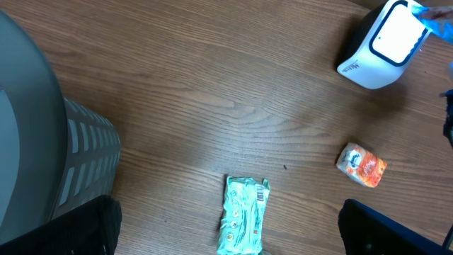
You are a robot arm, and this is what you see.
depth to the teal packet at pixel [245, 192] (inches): 15
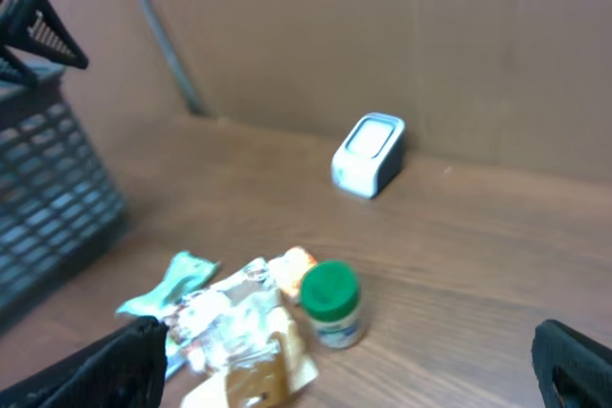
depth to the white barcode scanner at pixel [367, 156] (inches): 24
